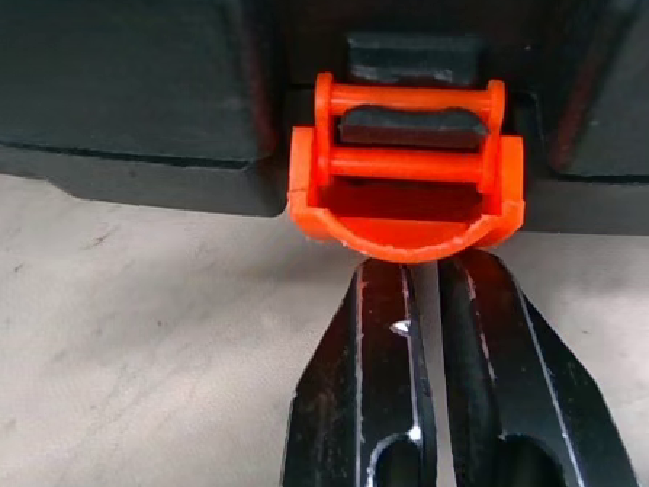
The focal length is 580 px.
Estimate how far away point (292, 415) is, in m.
0.064
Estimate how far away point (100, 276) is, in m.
0.108
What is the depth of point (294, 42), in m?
0.068
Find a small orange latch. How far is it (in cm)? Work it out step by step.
Position in the image: (402, 205)
Edges: (290, 164), (524, 174)
Size in the image = √((524 − 290)² + (174 − 164)²) = 234 px
Real size ≈ 2.8 cm
Distance from the camera = focal length × real size / size in the image = 580 × 2.8 / 234 = 6.9 cm
